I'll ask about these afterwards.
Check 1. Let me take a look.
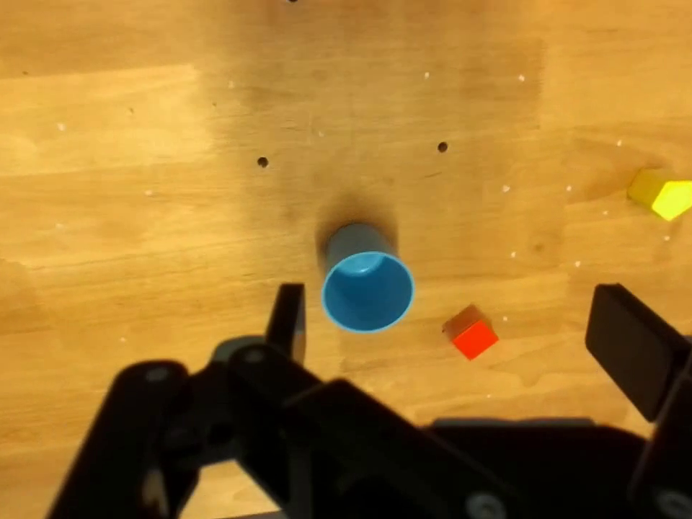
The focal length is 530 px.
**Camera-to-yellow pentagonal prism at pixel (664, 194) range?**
48.8 centimetres

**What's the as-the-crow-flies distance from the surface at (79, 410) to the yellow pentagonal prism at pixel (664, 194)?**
62.6 centimetres

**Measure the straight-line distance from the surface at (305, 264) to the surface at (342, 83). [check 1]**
17.2 centimetres

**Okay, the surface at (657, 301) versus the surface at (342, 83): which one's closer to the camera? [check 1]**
the surface at (342, 83)

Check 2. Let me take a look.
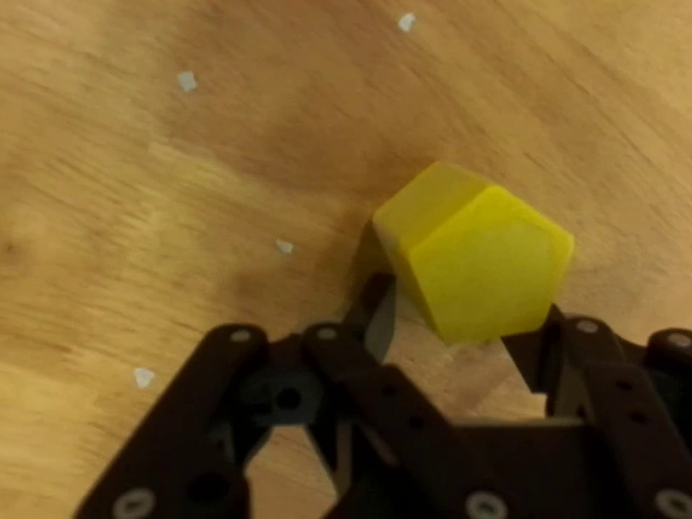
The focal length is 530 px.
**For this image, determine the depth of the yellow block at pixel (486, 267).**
12.6 centimetres

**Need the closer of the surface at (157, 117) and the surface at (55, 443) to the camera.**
the surface at (157, 117)

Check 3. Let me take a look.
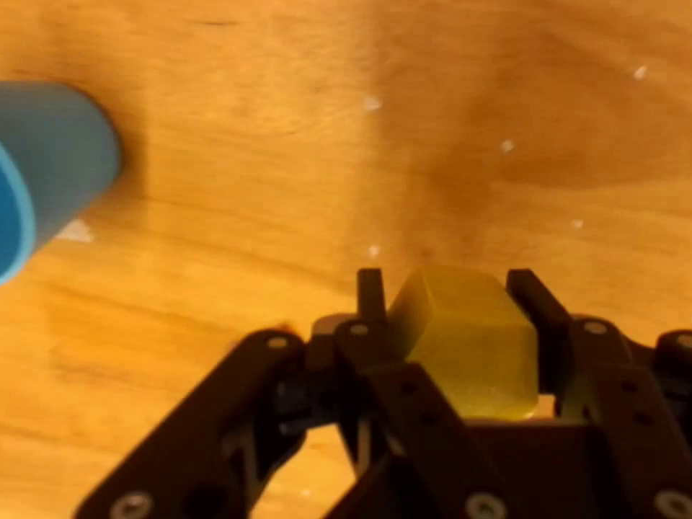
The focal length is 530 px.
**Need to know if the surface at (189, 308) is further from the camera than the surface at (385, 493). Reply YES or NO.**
YES

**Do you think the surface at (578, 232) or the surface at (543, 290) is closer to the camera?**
the surface at (543, 290)

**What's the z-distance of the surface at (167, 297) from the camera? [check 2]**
16.4 centimetres

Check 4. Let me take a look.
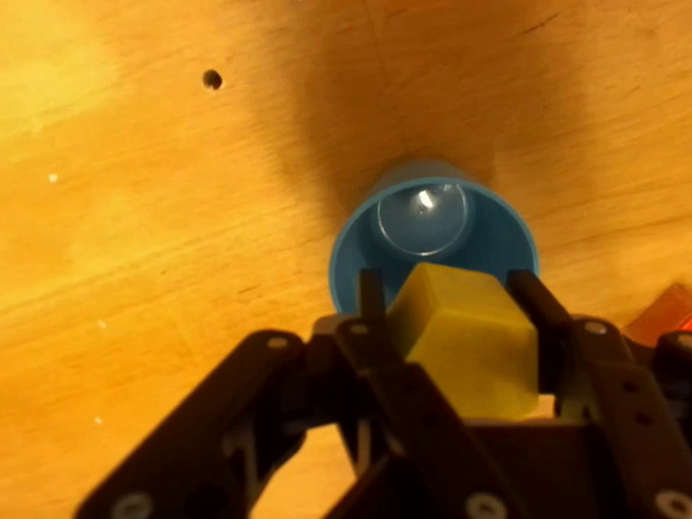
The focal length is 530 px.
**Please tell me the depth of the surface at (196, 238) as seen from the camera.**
30.0 centimetres

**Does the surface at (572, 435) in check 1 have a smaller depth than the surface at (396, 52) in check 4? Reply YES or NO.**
YES

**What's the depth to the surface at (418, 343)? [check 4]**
13.4 centimetres

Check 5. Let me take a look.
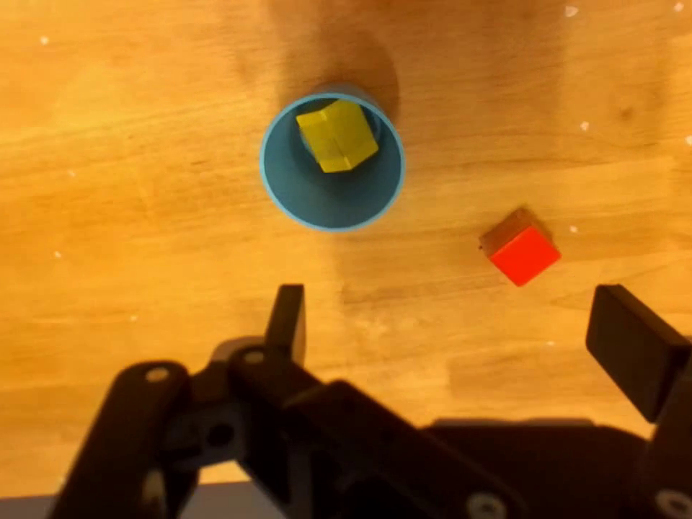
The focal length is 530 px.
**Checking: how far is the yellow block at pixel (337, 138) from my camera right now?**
30.9 centimetres

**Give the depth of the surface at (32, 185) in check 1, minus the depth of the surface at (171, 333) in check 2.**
29.5 centimetres

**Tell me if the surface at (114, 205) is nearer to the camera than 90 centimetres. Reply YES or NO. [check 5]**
YES

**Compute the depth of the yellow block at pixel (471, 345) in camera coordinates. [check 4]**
13.3 centimetres

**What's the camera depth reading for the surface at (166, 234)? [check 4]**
30.0 centimetres

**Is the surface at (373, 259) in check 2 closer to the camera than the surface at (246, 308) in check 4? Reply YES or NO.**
YES

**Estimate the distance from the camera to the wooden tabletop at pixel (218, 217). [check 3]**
27.6 centimetres

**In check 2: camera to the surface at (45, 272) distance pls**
15.7 centimetres

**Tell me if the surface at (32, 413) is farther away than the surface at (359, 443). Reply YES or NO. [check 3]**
YES

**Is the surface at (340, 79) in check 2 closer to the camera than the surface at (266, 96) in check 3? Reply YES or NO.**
YES

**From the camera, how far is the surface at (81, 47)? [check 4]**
26.8 centimetres

